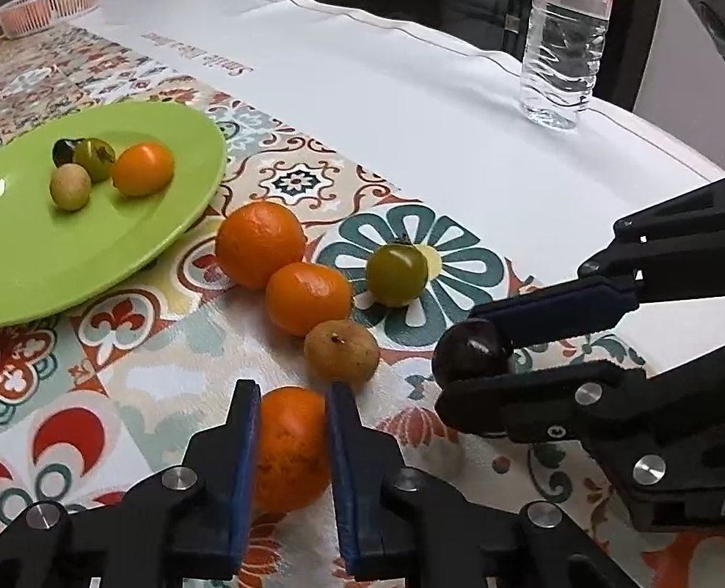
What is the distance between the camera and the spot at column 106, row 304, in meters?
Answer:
About 0.193 m
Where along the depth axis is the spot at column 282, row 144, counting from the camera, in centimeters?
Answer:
About 29.1 cm
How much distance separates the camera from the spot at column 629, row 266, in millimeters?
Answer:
About 128 mm
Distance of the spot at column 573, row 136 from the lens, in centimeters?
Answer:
About 33.6 cm
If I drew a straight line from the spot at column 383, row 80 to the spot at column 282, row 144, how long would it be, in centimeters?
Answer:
About 14.5 cm
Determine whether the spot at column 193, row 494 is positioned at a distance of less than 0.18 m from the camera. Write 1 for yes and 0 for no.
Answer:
1
